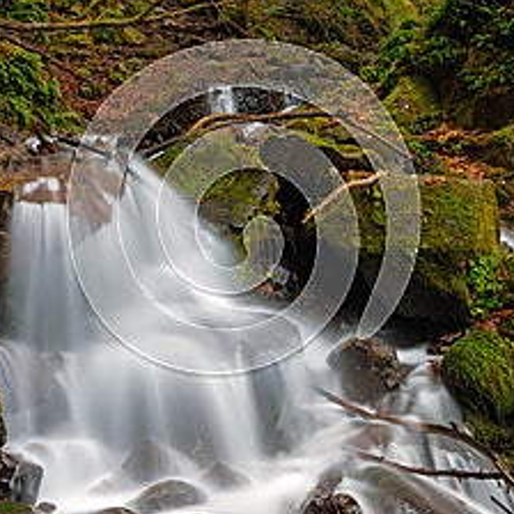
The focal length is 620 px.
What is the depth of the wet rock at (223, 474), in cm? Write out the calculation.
Edges: (206, 466), (247, 486)
Real size ≈ 29.6 cm
Apparent size = √((247 − 206)² + (486 − 466)²) = 46 px
Distance = focal length × real size / apparent size = 620 × 29.6 / 46 = 399.0 cm
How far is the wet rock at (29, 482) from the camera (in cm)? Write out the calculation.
Edges: (31, 461), (21, 503)
Real size ≈ 24.6 cm
Apparent size = √((31 − 21)² + (503 − 461)²) = 43 px
Distance = focal length × real size / apparent size = 620 × 24.6 / 43 = 354.7 cm
